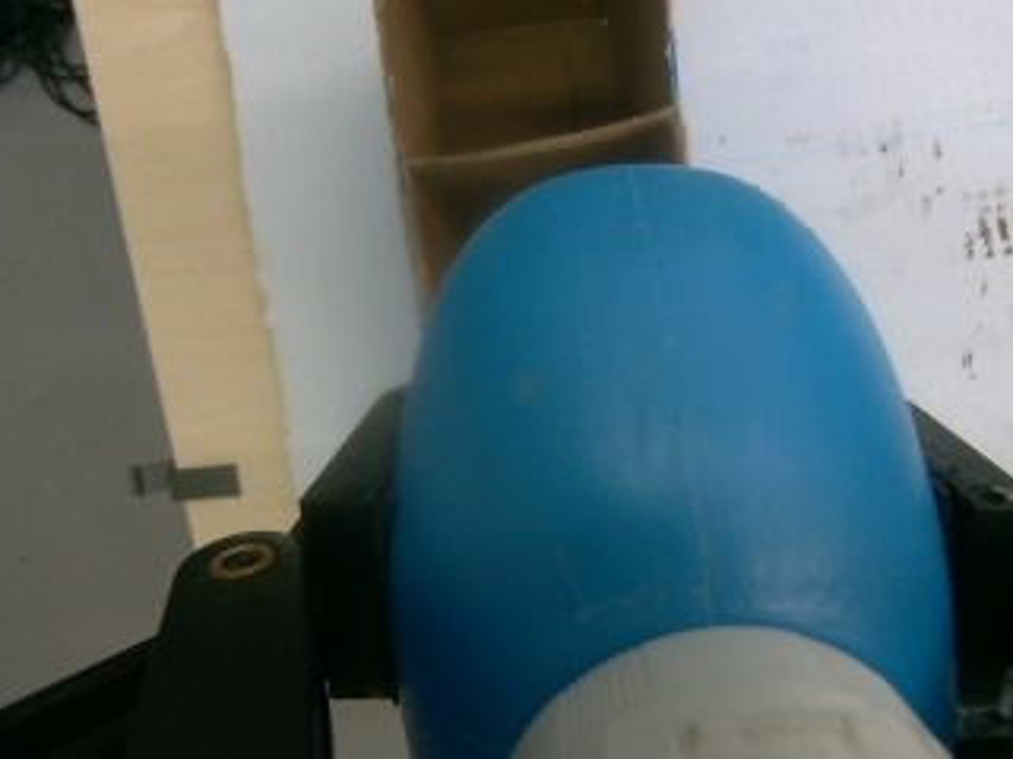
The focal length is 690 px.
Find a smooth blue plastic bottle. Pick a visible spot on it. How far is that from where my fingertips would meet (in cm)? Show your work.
Where the fingertips would meet: at (629, 425), depth ≈ 11.4 cm
Smooth blue plastic bottle: at (666, 482), depth ≈ 6.7 cm
Ahead = object depth − fingertip depth = 6.7 − 11.4 = -4.7 cm
Right of the fingertips ≈ 0.0 cm
Down from the fingertips ≈ 0.2 cm
Total distance = √(ahead² + right² + down²) = √((-4.7)² + 0.0² + 0.2²) = 4.7 cm
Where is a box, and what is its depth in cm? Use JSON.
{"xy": [527, 80], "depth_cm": 38.6}
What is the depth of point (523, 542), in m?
0.07
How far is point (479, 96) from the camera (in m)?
0.39
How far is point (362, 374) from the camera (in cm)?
41.7
